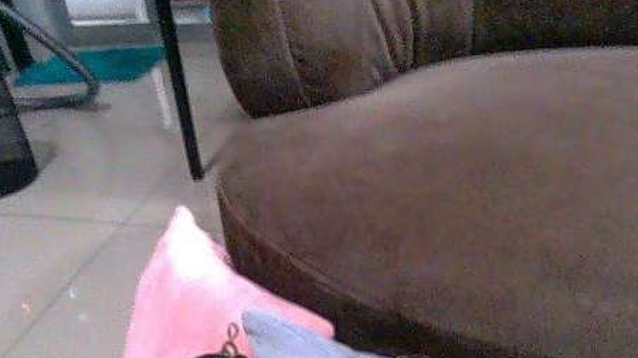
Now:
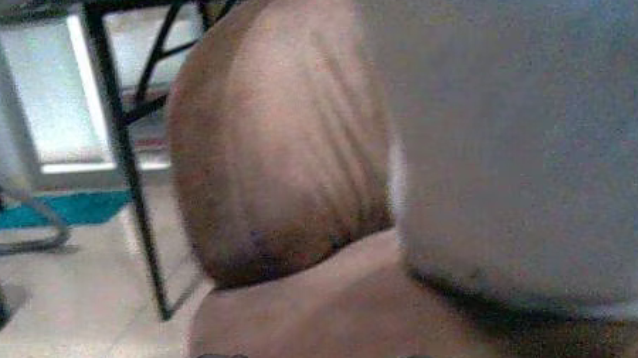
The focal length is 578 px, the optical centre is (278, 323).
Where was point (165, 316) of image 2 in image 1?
[197, 176]
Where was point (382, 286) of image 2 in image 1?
[437, 107]
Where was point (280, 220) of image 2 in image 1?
[324, 31]
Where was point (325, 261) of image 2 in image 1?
[374, 89]
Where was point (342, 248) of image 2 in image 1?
[393, 77]
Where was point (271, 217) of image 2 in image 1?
[315, 27]
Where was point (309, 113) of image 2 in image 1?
out of view
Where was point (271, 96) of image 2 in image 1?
out of view
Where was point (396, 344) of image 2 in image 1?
[449, 162]
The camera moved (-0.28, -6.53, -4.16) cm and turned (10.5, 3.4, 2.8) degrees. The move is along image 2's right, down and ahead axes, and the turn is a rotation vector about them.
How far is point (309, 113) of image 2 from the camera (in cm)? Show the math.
In image 1: out of view, so can't triangulate
Depth: about 67.5 cm
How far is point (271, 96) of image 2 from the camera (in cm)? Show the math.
In image 1: out of view, so can't triangulate
Depth: about 63.9 cm
